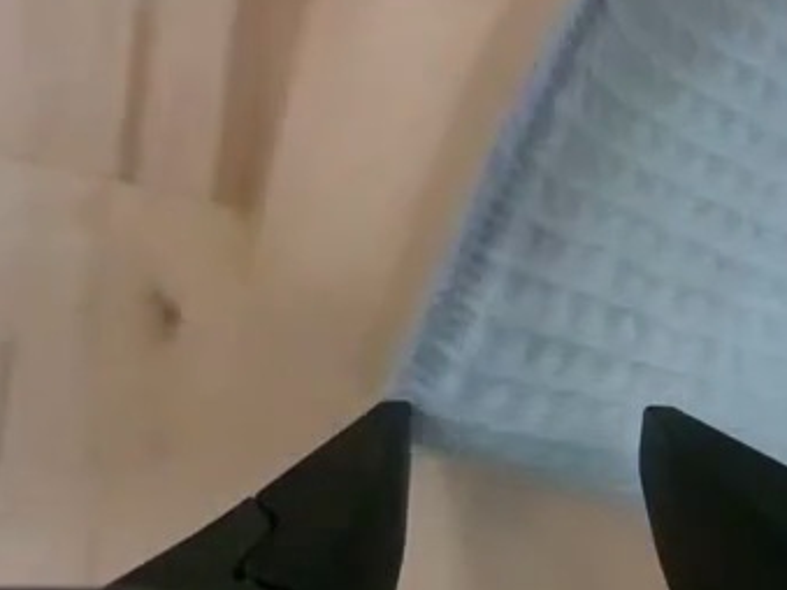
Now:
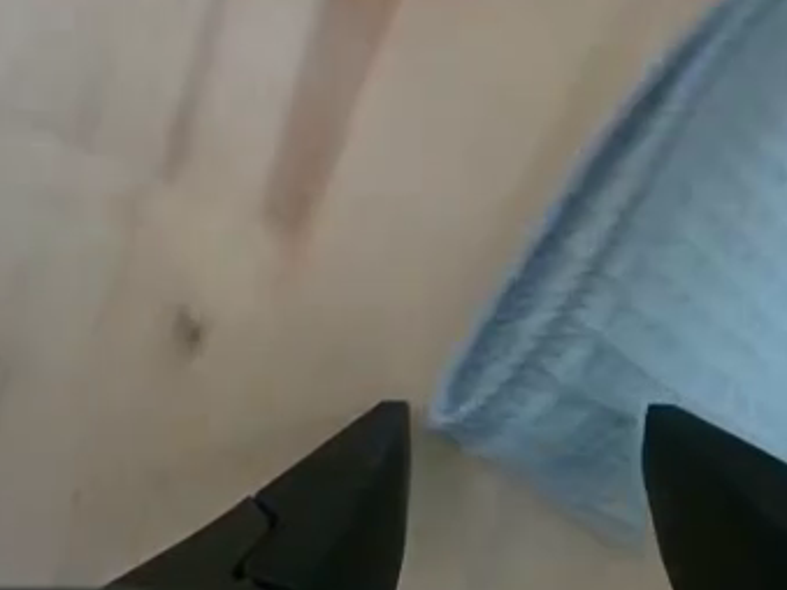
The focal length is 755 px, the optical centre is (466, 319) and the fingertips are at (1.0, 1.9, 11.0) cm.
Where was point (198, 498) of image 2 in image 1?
[202, 476]
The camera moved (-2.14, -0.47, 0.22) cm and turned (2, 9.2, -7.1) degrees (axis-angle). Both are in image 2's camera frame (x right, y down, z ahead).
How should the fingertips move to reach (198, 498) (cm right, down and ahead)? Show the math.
Same point in image 1: (202, 476)
Lens distortion: small
Without the rotation = (202, 476) rotated by (-2, -9.2, 7.1) degrees = (33, 472)
Shift in x = 33 − 198 = -165 px
Pixels from centre = 33 − 466 = -433 px
Depth = (focal length × move right − pixels from centre × move ahead) / shift = (755 × (-2.14) − (-433) × 0.22) / (-165) = (-1615.7 − (-95.26)) / (-165) = -1520.44 / (-165) = 9.2 cm
Right of the camera = (x − centre x) × depth / focal length = (198 − 466) × 9.2 / 755 = -3.3 cm
Down from the camera = (y − centre y) × depth / focal length = (498 − 319) × 9.2 / 755 = 2.2 cm
From the fingertips = (right, down, depth) − fingertips = (-3.3, 2.2, 9.2) − (1.0, 1.9, 11.0) = (-4.3, 0.3, -1.8) cm
Between the fingers? maybe
